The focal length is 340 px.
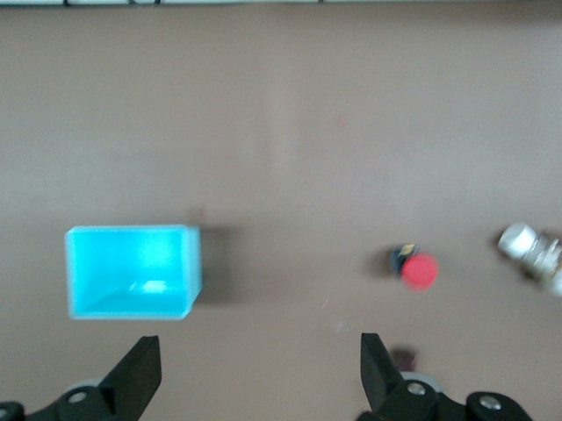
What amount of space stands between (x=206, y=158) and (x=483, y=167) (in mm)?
370

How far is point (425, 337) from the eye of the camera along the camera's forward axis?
46.5 cm

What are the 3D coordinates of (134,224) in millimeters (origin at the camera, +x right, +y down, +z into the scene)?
(-208, 15, 473)

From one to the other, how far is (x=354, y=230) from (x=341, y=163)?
92 mm

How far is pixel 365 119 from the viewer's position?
1.481 ft

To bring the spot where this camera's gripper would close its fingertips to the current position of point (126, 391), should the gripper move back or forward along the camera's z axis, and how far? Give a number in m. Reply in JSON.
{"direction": "back", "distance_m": 0.045}

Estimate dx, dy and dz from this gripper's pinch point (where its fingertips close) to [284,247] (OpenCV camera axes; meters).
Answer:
(0.011, -0.016, 0.302)

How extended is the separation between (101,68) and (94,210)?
0.196 m

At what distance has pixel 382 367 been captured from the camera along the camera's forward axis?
0.392 ft

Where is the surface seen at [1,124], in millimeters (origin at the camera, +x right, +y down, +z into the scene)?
(-395, -125, 473)

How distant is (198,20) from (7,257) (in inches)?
16.92

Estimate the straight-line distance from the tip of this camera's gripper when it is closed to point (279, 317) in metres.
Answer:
0.318

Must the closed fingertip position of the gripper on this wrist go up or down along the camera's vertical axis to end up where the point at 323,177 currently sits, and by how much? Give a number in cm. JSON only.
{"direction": "up", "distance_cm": 11.2}

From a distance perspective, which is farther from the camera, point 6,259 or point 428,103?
point 6,259

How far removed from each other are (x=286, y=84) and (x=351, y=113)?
0.095 meters

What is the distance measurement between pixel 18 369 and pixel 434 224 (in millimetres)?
628

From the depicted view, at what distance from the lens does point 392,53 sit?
0.444m

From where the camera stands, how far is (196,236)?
1.525ft

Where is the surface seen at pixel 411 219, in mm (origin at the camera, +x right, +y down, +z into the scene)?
(172, 7, 457)

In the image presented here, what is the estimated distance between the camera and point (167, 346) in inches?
18.97

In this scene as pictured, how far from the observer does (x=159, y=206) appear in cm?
47.0

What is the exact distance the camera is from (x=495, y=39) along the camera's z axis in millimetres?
438

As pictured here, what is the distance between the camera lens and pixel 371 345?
13.7cm

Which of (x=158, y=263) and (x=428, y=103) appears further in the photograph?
(x=158, y=263)
